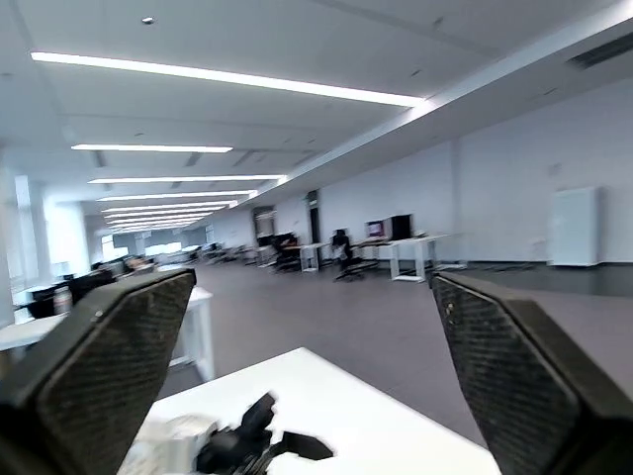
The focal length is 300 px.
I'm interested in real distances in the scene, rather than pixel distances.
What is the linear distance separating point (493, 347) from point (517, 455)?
0.068 ft

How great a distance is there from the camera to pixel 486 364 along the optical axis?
0.070m

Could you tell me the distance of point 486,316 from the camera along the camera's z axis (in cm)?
6.9

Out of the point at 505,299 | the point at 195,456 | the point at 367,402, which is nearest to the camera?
the point at 505,299

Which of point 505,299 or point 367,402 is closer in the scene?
point 505,299

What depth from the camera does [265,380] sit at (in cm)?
81.6

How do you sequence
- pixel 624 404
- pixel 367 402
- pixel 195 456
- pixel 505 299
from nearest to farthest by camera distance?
1. pixel 624 404
2. pixel 505 299
3. pixel 195 456
4. pixel 367 402

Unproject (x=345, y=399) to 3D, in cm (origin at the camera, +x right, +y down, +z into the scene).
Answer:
(7.1, 32.8, 68.9)

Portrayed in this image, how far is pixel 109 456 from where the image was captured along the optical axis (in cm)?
6.0

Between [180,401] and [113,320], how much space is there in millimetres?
837

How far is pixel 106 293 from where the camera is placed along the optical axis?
6.7 centimetres

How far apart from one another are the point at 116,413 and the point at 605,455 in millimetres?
87

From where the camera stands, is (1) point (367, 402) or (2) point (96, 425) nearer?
(2) point (96, 425)

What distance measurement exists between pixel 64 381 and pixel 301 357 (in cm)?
94.0

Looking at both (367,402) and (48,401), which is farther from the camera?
(367,402)

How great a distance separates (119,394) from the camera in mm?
63

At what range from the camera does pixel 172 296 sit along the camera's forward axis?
8.2cm

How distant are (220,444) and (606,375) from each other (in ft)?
1.270

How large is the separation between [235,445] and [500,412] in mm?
353

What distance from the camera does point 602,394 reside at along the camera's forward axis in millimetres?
47

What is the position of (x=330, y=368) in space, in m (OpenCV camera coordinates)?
(0.046, 0.320, 0.853)

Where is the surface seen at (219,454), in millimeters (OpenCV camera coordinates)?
(-108, 224, 340)

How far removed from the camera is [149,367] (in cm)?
7.2
